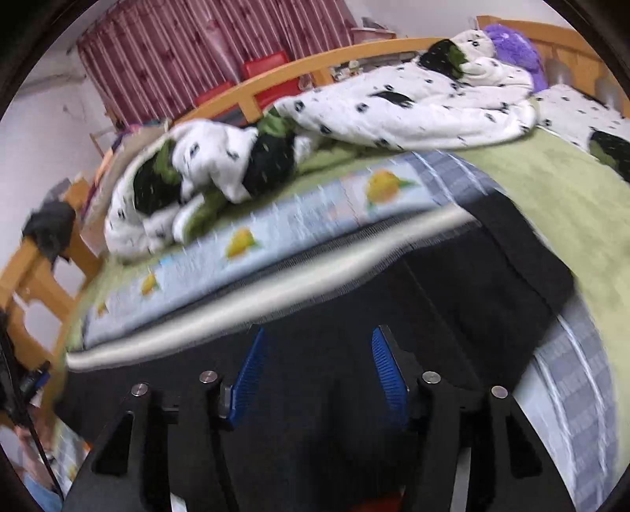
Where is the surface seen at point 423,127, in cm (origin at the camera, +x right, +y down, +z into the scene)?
(19.7, -26.8, 37.4)

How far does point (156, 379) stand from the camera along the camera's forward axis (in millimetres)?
260

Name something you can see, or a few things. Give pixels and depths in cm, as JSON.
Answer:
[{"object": "pale waistband strip", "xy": [237, 311], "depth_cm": 29.3}, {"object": "black pants", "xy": [452, 299], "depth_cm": 18.8}, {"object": "wooden bed rail", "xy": [274, 80], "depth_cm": 62.3}, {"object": "crumpled quilt", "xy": [394, 110], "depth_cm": 38.8}]

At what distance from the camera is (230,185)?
0.393 meters

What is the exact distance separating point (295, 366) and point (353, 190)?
263 mm

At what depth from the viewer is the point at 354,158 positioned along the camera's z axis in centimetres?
46.3

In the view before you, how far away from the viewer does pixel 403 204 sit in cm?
30.0

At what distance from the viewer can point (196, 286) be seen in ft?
1.191

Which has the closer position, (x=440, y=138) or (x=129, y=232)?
(x=440, y=138)

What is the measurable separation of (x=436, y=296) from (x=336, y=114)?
40.2cm

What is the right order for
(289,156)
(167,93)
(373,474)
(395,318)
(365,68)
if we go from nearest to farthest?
(373,474) < (395,318) < (289,156) < (365,68) < (167,93)

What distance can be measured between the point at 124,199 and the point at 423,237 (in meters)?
0.648

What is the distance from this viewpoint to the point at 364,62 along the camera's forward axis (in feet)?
3.982

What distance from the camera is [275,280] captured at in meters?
0.304

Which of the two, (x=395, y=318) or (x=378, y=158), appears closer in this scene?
(x=395, y=318)

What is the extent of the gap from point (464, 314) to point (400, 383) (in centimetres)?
13.2

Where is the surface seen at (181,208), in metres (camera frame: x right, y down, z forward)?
(-0.297, -0.129, 0.451)

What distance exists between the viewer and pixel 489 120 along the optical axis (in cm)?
35.5
